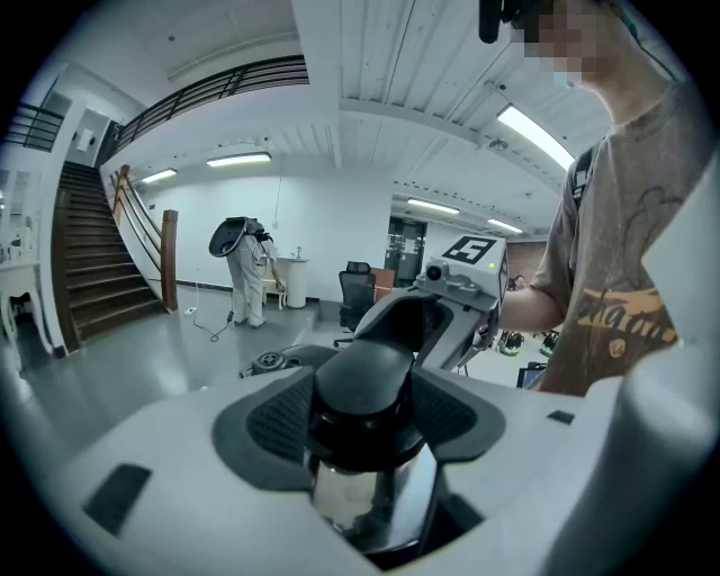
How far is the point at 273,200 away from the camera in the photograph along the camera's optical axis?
253.3 cm

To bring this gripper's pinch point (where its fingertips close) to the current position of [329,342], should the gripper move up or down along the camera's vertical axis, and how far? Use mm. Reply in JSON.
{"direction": "down", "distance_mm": 661}

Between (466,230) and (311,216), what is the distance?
4513 millimetres

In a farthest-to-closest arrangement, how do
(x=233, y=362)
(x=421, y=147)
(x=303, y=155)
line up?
(x=303, y=155)
(x=421, y=147)
(x=233, y=362)

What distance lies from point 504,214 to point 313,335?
17.311 feet

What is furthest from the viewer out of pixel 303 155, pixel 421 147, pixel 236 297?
pixel 303 155

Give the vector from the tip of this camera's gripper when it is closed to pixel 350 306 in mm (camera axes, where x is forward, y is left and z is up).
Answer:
(1949, 125, -183)

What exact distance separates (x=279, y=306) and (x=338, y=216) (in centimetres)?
172.1

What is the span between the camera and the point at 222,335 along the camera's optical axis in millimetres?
1387

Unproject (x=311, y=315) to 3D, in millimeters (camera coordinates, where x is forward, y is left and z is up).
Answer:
(2304, 686, -397)

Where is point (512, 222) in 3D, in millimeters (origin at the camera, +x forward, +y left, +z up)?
(3594, -4241, 1817)

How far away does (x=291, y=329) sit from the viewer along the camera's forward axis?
1.829m

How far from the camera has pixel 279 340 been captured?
1.552 meters

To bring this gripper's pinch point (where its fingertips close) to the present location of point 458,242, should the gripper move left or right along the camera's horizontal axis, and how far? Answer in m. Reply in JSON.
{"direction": "right", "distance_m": 0.120}

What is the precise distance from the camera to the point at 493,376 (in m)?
1.628

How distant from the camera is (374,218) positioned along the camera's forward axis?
277.3 centimetres

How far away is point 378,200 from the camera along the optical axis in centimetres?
273.0

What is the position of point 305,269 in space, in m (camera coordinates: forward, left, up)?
(2.452, 0.814, 0.267)

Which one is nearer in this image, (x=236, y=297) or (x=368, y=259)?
(x=236, y=297)

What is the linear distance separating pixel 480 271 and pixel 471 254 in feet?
0.098

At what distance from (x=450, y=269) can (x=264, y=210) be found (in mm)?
3205

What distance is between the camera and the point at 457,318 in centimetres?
13.8

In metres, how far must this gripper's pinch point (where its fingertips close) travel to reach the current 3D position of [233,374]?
1.385

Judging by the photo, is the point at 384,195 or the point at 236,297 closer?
the point at 236,297

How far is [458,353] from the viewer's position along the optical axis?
118 mm

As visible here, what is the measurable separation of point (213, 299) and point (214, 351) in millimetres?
1525

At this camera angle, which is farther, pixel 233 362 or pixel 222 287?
pixel 222 287
